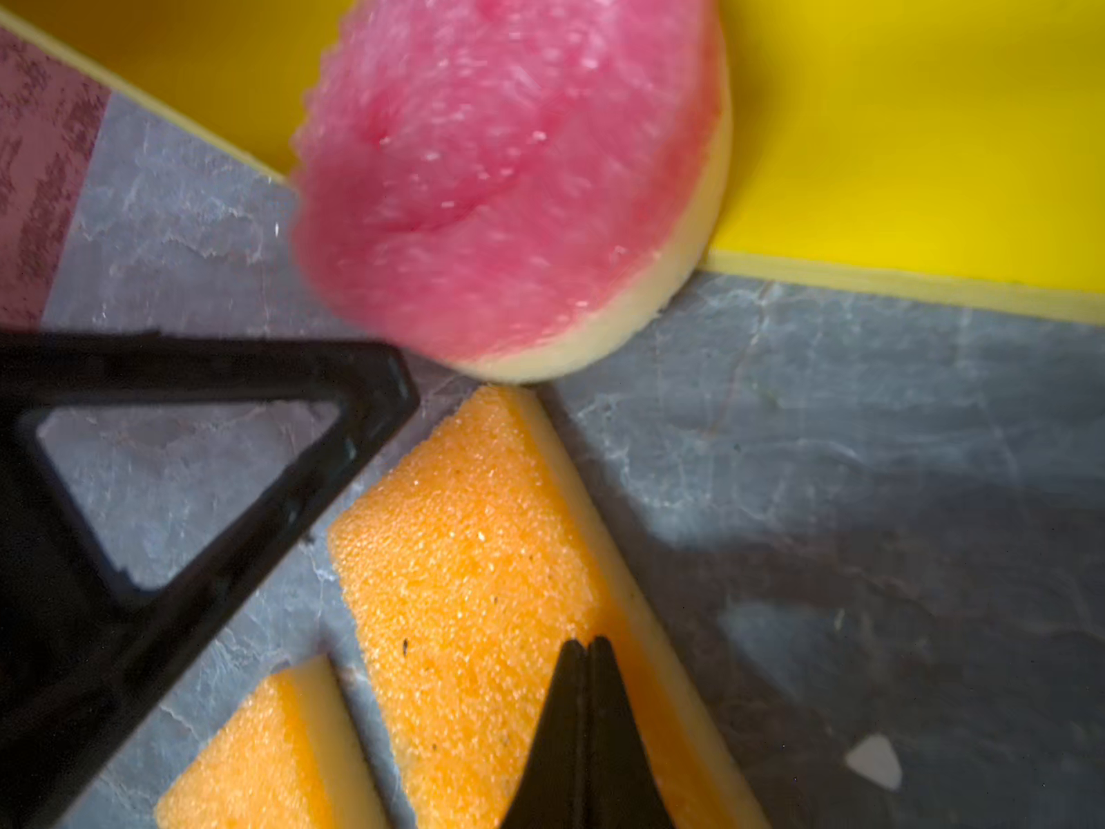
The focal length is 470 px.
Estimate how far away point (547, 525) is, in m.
0.108
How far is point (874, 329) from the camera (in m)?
0.100
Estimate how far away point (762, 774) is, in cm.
9.8
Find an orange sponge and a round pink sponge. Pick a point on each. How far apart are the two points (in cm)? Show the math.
Orange sponge: at (483, 571), depth ≈ 11.2 cm
Round pink sponge: at (514, 133), depth ≈ 9.1 cm
Difference across the image ≈ 8.8 cm
Depth difference = 11.2 − 9.1 = 2.1 cm
Straight-line distance = √(difference across the image² + depth difference²) = √(8.8² + 2.1²) = 9.0 cm
